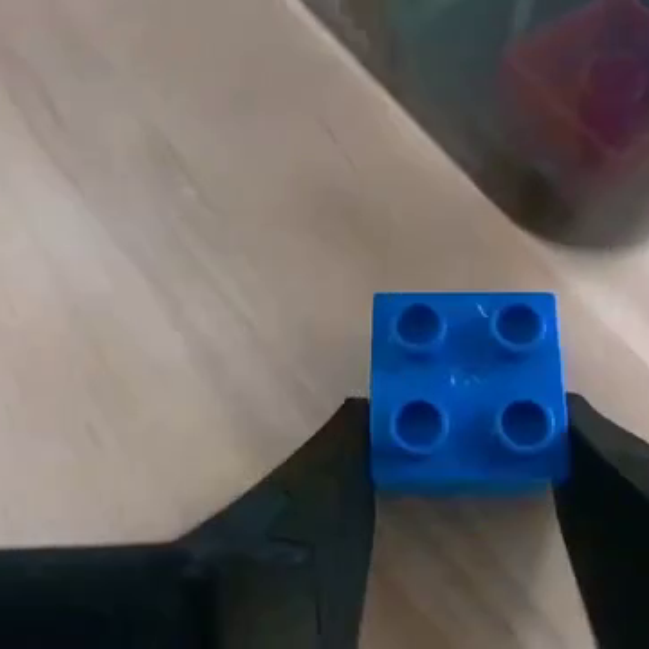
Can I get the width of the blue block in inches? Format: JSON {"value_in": 1.2}
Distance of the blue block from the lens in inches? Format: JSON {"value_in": 3.6}
